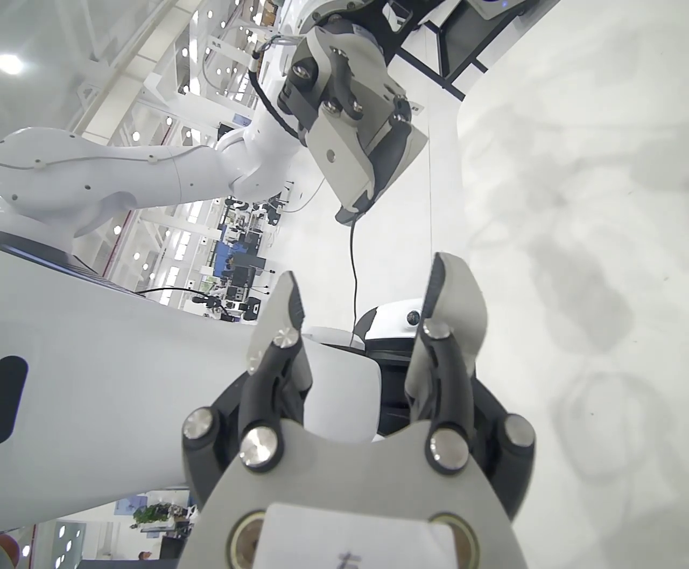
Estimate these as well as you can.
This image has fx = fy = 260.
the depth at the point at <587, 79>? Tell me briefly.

It's about 22.9 cm away.

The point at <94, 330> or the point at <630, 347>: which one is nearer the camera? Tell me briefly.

The point at <630, 347> is closer to the camera.

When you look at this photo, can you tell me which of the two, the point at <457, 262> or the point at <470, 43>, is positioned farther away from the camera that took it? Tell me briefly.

The point at <470, 43> sits farther back.

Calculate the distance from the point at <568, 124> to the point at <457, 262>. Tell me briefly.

Approximately 26.0 cm.

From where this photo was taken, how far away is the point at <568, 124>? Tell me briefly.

24.0 cm, roughly.

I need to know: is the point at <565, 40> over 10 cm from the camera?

yes

